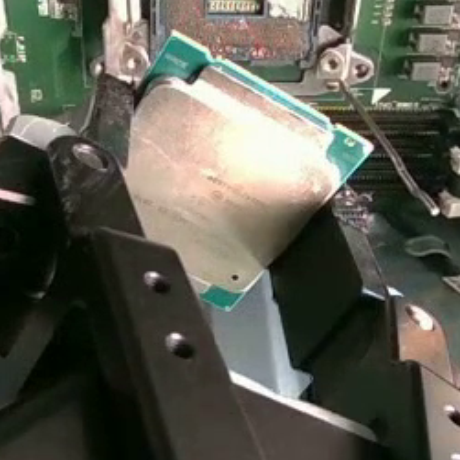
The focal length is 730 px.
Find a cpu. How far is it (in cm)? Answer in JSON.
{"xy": [235, 167], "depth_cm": 14.1}
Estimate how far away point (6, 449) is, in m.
0.067
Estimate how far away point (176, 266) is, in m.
0.093
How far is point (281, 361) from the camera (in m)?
0.235
